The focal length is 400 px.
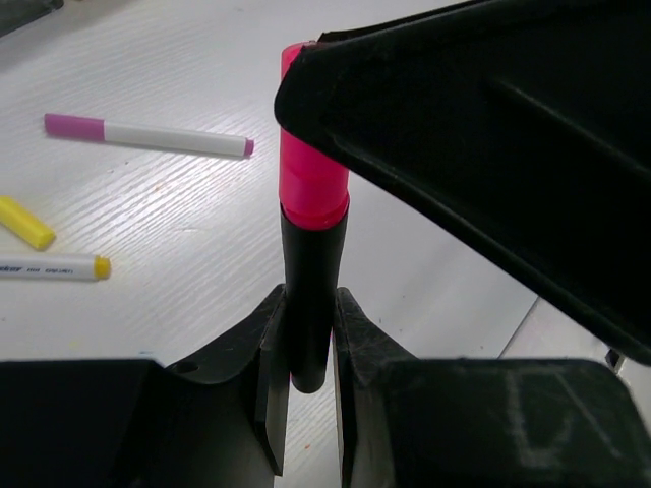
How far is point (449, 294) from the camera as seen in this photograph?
1.062 ft

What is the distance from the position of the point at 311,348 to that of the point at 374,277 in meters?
0.18

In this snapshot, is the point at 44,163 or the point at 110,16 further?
the point at 110,16

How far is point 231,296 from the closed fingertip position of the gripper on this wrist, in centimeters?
11.6

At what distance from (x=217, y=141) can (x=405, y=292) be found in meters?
0.17

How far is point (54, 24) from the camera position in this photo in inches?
9.82

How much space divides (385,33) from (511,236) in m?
0.04

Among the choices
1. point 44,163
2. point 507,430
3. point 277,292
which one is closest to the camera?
point 507,430

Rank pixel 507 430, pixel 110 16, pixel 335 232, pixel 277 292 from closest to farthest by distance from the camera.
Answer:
pixel 507 430, pixel 335 232, pixel 277 292, pixel 110 16

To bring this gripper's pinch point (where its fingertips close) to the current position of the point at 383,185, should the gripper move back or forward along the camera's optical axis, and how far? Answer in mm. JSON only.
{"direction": "back", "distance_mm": 81}

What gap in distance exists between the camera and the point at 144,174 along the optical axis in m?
0.25

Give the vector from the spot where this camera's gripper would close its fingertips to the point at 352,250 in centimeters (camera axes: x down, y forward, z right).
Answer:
(-1.6, 14.7, 2.4)

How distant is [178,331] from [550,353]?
313 millimetres

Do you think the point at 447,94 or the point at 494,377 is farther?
the point at 447,94

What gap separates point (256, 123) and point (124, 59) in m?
0.10

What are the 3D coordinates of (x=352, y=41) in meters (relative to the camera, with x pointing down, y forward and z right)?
(-0.033, 0.062, 0.004)

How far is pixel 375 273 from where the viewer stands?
299mm

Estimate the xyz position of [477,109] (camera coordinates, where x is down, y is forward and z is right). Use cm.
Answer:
(-2.2, 6.2, 2.3)

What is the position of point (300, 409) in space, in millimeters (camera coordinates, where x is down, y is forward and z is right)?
(43, 107, -8)

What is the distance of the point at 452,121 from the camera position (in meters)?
0.06

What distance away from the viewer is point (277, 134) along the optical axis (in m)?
0.30

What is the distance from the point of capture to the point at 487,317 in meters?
0.33

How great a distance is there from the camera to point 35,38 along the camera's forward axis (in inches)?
9.55

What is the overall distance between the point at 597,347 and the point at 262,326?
395 mm

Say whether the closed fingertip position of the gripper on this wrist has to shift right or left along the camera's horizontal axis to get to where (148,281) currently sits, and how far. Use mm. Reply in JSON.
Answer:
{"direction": "left", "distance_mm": 100}

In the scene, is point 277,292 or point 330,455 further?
point 277,292

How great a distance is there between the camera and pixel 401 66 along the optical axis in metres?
0.06
